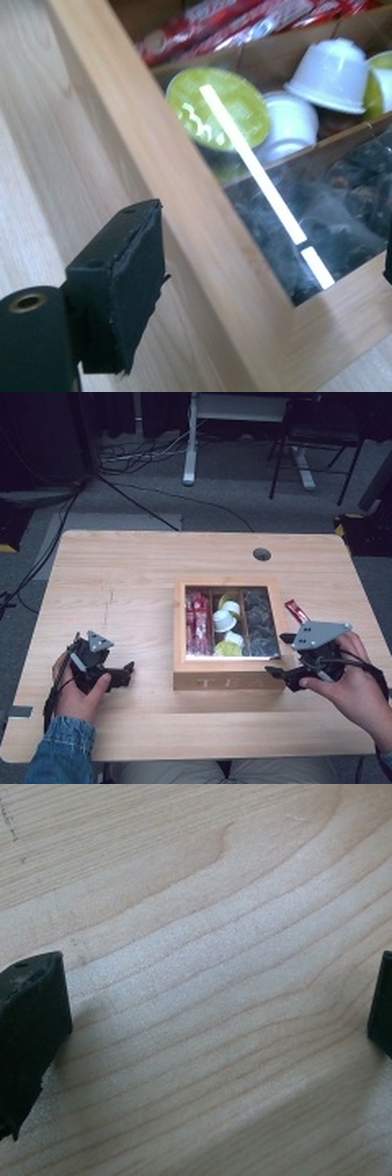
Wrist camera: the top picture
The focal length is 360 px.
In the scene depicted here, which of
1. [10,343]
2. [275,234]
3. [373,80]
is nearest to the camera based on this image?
[10,343]

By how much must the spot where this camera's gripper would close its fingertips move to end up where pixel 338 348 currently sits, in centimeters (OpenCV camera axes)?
(2.4, 4.4, 0.5)

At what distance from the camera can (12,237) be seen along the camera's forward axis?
0.211 meters

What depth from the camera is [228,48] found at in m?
0.189

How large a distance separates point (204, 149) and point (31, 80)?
0.163 metres

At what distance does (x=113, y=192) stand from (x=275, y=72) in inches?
4.87

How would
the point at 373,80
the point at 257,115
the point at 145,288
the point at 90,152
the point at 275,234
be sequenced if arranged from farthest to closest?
the point at 90,152, the point at 373,80, the point at 257,115, the point at 275,234, the point at 145,288

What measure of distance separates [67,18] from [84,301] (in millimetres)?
157

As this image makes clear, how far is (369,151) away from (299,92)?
0.054 meters

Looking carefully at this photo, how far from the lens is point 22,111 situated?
249 mm

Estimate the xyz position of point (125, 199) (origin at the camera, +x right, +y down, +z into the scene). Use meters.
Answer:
(-0.042, 0.003, 0.223)

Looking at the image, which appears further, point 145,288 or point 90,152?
point 90,152

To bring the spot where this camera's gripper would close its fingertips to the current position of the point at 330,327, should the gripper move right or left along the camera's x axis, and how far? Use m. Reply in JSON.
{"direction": "right", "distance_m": 0.022}

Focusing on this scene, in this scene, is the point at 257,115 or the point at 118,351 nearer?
the point at 118,351

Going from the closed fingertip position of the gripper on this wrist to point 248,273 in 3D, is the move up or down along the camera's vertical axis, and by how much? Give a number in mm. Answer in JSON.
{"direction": "down", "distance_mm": 17}

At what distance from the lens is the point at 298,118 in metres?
0.186

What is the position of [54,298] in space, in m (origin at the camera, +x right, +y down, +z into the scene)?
(-0.025, 0.019, 0.068)

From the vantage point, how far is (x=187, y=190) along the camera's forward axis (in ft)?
0.458

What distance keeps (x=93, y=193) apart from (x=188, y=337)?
0.102 m

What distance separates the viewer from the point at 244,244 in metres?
0.131

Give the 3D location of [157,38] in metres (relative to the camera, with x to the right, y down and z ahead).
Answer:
(-0.023, -0.099, 0.227)

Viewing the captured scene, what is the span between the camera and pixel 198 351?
185 millimetres

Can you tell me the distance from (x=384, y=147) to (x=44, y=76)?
0.230m

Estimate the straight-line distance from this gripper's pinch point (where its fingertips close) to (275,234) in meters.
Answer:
0.044

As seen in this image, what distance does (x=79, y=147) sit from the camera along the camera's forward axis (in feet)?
0.784

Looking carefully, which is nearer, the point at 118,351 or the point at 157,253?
the point at 118,351

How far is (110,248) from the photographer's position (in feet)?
0.248
